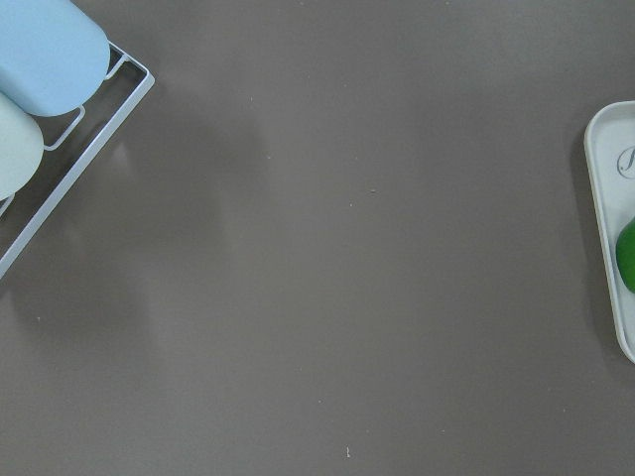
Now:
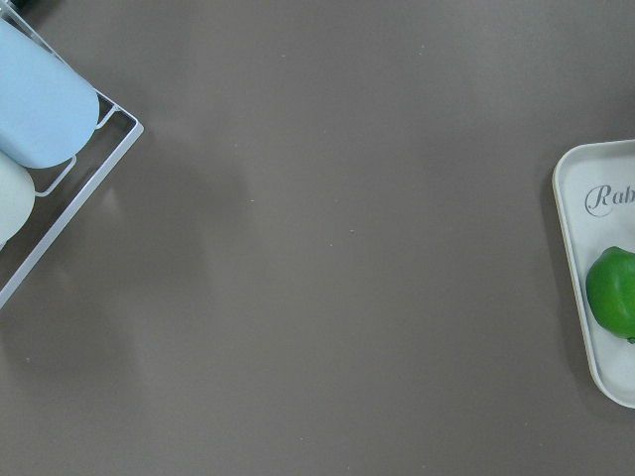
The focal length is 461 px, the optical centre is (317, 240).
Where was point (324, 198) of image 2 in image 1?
[344, 156]
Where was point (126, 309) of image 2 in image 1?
[138, 268]
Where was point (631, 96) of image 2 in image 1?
out of view
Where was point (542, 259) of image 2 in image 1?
[570, 222]
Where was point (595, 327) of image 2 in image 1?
[624, 293]
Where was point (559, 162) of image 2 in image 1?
[591, 120]
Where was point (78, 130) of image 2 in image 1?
[87, 75]
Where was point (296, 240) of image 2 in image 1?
[314, 199]
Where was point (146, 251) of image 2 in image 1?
[158, 208]
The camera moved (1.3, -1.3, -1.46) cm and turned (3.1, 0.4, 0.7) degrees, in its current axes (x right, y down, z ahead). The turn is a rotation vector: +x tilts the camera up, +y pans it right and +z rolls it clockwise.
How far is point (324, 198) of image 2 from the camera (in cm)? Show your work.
In image 1: (344, 156)
Lens distortion: small
With the camera's turn undone = (344, 156) rotated by (-3.1, -0.4, -0.7) degrees = (340, 181)
Shift in y = 181 - 198 = -17 px
Pixels from centre = 181 - 240 = -59 px
Depth = (focal length * move down - pixels from centre * move ahead) / shift = (461 * (-1.3) - (-59) * (-1.46)) / (-17) = (-599.3 - 86.14) / (-17) = -685.44 / (-17) = 40.3 cm
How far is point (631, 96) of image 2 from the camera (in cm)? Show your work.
In image 1: out of view, so can't triangulate
Depth: about 42.0 cm
